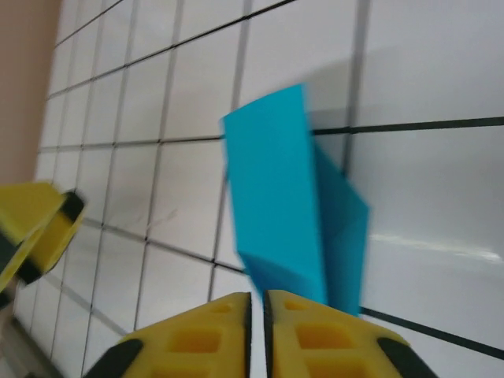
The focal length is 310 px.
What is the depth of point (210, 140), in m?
0.264
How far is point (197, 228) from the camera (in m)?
0.262
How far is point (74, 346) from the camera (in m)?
0.392
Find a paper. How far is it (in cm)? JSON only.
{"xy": [276, 205], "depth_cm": 18.0}
